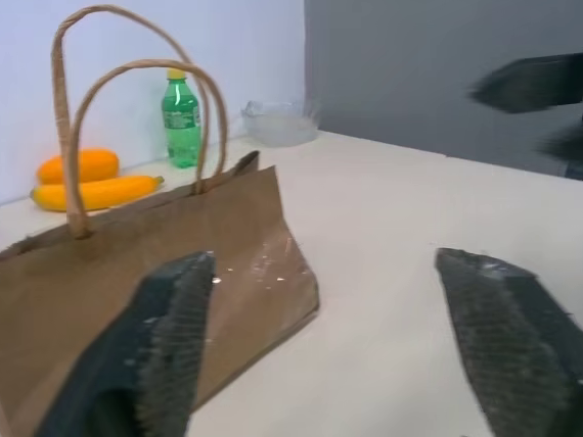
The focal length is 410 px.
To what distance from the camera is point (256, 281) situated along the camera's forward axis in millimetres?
282

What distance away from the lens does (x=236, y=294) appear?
271 millimetres

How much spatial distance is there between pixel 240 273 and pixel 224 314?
0.03 meters

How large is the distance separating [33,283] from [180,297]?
150mm

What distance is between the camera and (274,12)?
85.1cm

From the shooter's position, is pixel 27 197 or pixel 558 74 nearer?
pixel 558 74

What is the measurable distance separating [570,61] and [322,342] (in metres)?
0.24

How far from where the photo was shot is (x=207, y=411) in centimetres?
25.6

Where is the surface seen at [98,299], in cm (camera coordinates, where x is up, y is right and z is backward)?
(-4.3, -10.1, -21.1)

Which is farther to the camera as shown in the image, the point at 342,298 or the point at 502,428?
the point at 342,298

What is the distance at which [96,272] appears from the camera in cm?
20.9

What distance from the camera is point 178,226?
24.3 cm

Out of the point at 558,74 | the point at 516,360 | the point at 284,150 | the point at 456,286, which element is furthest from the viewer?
the point at 284,150

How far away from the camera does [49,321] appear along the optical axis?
0.19m

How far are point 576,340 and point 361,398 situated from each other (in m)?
0.22

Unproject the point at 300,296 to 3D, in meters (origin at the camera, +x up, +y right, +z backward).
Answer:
(-0.060, 0.007, -0.307)

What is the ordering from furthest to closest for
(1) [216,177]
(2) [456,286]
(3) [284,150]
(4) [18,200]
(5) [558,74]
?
(3) [284,150]
(4) [18,200]
(1) [216,177]
(5) [558,74]
(2) [456,286]

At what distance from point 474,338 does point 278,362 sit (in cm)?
22.9

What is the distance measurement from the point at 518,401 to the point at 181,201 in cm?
20.9

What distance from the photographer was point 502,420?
73mm

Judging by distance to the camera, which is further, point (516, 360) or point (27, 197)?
point (27, 197)

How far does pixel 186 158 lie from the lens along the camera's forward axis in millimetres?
698

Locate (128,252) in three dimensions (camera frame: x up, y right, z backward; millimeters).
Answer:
(-19, -89, -221)
